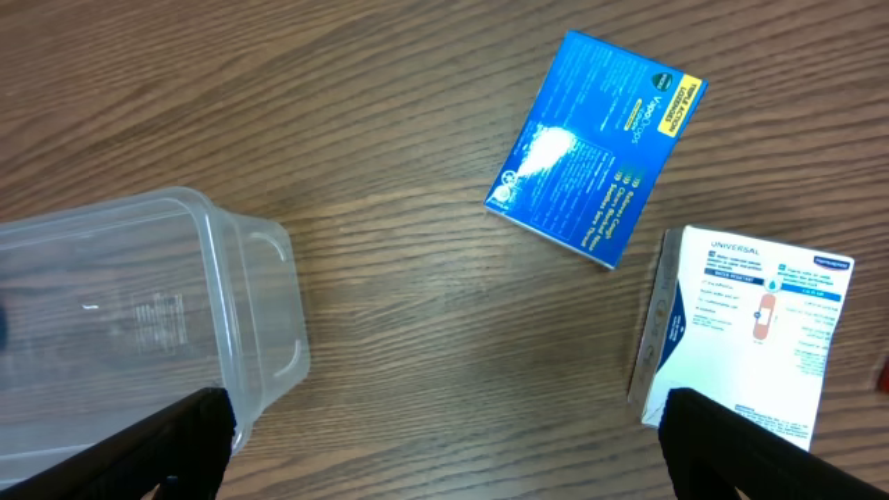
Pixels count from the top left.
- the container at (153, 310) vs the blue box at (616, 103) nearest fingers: The blue box
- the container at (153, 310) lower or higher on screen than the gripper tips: Higher
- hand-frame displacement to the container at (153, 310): Left 8.3 inches, down 4.2 inches and forward 8.1 inches
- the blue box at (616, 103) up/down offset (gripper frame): Up 1.6 inches
